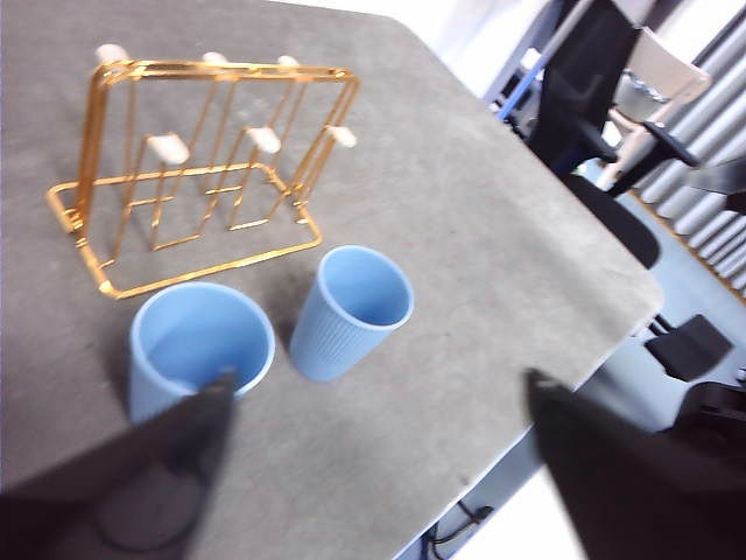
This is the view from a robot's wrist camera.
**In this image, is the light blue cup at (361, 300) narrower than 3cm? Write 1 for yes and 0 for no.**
0

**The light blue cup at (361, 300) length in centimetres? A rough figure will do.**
12cm

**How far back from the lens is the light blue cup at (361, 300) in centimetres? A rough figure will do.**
47cm

